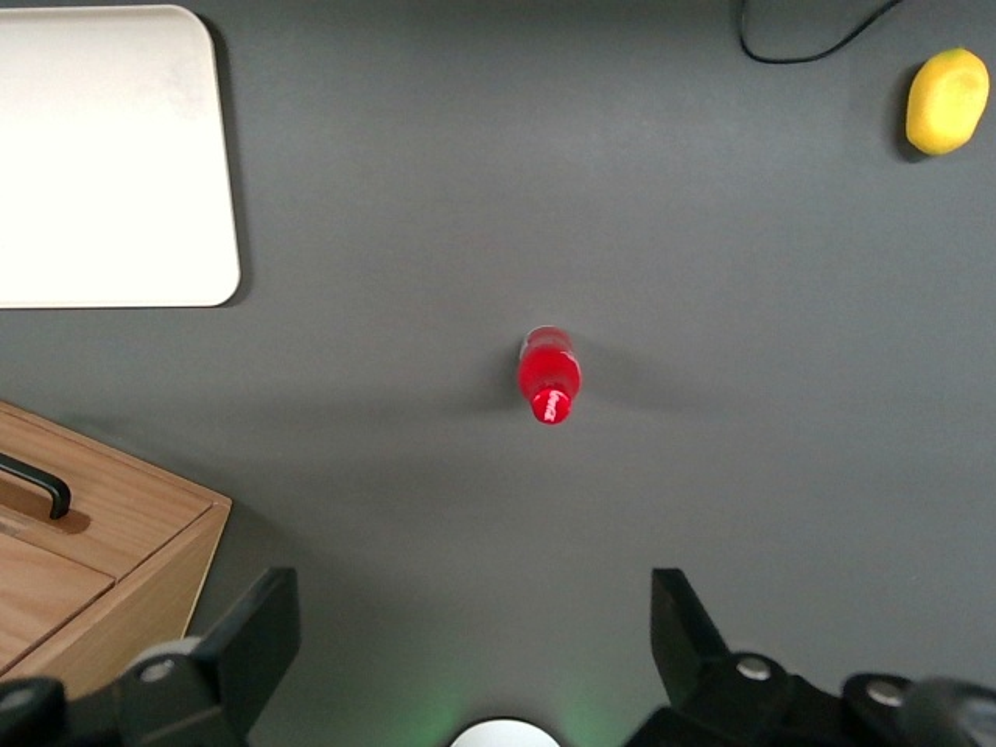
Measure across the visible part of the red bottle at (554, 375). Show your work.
Physical size ≈ 5.1 cm
Edge pixels: (517, 375), (581, 375)
Size in pixels = 581 - 517 = 64 px
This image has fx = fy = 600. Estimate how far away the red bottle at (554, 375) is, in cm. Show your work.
Depth = focal length × physical size / size in pixels = 600 × 5.1 / 64 = 47.8 cm
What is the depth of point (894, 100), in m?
0.54
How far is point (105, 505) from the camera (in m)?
0.56
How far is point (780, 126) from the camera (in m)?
0.55
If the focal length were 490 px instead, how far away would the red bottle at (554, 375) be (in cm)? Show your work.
Depth = focal length × physical size / size in pixels = 490 × 5.1 / 64 = 39.0 cm
